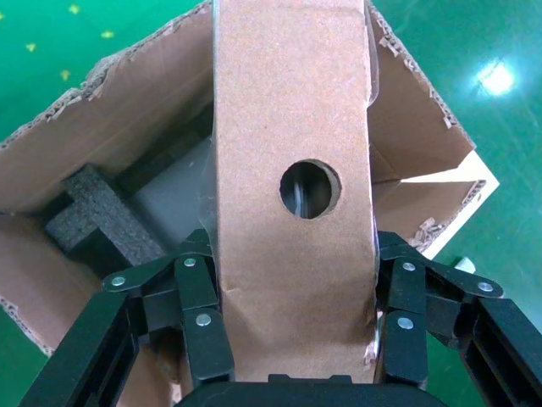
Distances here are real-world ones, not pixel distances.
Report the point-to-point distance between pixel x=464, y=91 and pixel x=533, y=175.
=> Close to 19.5 cm.
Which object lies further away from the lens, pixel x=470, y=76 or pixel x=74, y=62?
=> Pixel x=470, y=76, it's more distant.
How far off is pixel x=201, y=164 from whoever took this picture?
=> Depth: 53.2 cm.
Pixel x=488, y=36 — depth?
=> About 61.1 cm from the camera.
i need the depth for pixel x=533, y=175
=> Maybe 63.5 cm.
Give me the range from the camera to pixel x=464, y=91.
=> Close to 60.5 cm.
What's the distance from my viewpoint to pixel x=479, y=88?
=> The camera is 61.1 cm from pixel x=479, y=88.
